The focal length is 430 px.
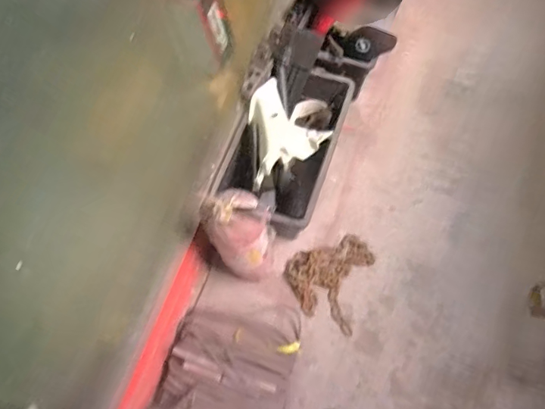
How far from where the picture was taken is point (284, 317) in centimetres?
128.3

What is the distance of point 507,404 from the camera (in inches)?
45.81

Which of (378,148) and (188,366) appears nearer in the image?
(188,366)

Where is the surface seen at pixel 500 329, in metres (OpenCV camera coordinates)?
(0.676, 0.369, 1.260)

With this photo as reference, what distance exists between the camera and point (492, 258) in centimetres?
134.9

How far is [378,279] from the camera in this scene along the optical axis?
134.7 cm

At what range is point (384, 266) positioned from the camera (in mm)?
1357

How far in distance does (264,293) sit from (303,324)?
15.0 centimetres

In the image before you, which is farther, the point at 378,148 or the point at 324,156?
the point at 378,148

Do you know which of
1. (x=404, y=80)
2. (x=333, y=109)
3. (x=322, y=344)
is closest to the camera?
(x=322, y=344)

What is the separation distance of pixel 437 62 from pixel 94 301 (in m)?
1.49

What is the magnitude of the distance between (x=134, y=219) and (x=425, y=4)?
1.46 metres

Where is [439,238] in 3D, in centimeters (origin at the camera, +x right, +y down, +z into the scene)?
(54.3, 11.0, 138.4)

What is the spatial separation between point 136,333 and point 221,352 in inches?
8.79

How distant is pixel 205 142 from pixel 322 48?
0.53m

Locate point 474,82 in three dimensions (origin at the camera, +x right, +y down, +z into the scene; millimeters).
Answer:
(784, -475, 1654)

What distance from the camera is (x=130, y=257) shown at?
1.14 metres

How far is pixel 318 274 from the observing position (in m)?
1.33

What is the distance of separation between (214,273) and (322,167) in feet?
1.55

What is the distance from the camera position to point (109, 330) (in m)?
1.03

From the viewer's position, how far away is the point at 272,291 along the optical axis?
1302mm

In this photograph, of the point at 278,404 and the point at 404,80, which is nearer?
the point at 278,404

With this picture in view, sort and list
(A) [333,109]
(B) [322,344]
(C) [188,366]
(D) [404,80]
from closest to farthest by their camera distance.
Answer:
1. (C) [188,366]
2. (B) [322,344]
3. (A) [333,109]
4. (D) [404,80]
